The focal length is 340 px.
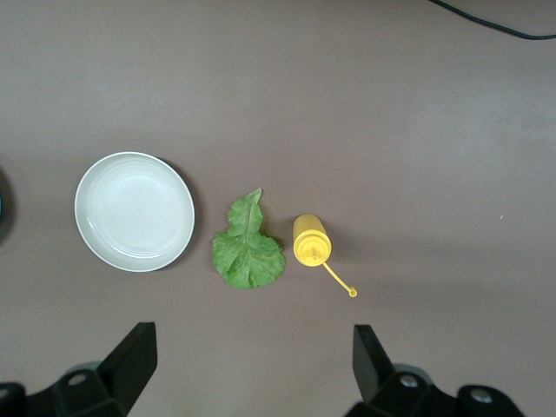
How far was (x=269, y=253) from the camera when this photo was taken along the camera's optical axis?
0.55 m

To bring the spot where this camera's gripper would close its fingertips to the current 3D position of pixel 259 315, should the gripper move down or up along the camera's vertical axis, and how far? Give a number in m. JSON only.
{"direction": "down", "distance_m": 0.127}

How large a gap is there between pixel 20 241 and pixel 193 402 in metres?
0.42

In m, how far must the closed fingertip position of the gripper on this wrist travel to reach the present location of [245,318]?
0.45

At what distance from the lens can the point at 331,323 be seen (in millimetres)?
588

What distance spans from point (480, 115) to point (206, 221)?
472 mm

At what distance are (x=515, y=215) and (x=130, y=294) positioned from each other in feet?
2.19

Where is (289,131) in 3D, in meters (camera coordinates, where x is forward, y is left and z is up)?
(0.538, -0.015, 0.125)

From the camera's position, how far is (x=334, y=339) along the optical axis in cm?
59.2

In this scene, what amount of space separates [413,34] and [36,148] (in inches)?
24.99

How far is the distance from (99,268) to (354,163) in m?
0.47

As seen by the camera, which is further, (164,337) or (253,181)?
(164,337)

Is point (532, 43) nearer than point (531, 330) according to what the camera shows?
Yes

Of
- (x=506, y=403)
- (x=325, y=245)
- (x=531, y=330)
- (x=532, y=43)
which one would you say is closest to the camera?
(x=506, y=403)

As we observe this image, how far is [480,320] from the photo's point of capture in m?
0.58

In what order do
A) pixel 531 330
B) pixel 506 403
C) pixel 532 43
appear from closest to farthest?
pixel 506 403, pixel 532 43, pixel 531 330

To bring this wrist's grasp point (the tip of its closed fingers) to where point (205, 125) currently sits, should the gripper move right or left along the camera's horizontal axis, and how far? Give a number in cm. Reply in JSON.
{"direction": "left", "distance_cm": 10.9}

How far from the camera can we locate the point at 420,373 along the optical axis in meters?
0.59

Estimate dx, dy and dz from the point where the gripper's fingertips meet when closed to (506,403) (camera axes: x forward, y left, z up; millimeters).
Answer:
(-70, -74, 5)

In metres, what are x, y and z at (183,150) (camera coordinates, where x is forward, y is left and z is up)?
(0.549, 0.157, 0.097)

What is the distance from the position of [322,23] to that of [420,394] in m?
0.53

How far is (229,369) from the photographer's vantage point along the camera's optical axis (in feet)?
2.00

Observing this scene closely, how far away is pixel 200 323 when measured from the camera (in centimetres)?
59.8

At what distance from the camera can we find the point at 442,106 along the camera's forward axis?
522 millimetres

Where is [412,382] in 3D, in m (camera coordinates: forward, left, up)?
(0.102, -0.041, -0.053)

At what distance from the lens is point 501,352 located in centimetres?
58.5

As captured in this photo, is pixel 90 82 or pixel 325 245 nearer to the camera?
pixel 325 245
